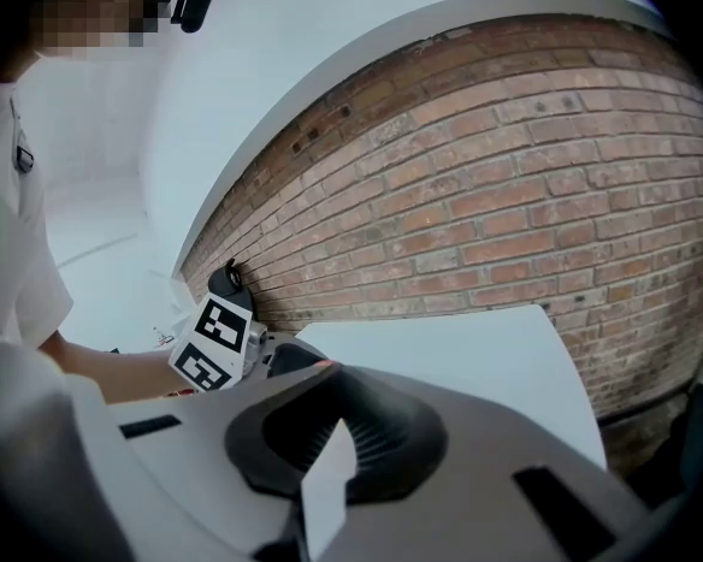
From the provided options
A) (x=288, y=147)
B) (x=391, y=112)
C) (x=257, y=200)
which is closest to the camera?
(x=391, y=112)

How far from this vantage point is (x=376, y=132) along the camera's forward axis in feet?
1.223

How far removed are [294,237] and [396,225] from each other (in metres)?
0.368

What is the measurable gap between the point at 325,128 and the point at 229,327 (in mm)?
541

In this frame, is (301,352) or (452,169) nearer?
(301,352)

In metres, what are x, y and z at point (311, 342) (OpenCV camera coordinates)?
(-0.146, 0.223, 0.635)

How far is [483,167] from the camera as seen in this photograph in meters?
0.303

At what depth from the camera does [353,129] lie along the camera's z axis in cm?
39.0

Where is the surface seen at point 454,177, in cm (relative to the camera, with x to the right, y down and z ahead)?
(22.9, -23.0, 34.1)

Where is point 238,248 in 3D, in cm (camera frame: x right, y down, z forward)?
(-57.6, -16.6, 83.8)

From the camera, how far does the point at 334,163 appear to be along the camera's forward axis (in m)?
0.453

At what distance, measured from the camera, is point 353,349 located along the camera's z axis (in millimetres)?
507

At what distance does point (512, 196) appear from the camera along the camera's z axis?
0.296 meters

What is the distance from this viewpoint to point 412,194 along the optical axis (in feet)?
1.311

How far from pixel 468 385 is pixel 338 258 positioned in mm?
471

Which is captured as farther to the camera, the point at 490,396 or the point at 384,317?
the point at 384,317

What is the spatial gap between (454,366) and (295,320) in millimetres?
692

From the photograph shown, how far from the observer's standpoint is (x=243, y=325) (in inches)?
7.42

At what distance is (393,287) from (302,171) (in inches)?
17.75

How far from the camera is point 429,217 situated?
40.4cm

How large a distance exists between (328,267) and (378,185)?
0.304 meters

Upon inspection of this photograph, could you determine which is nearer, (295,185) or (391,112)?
(391,112)

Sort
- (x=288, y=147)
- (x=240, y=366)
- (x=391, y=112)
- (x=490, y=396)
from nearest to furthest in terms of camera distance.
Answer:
(x=240, y=366)
(x=490, y=396)
(x=391, y=112)
(x=288, y=147)
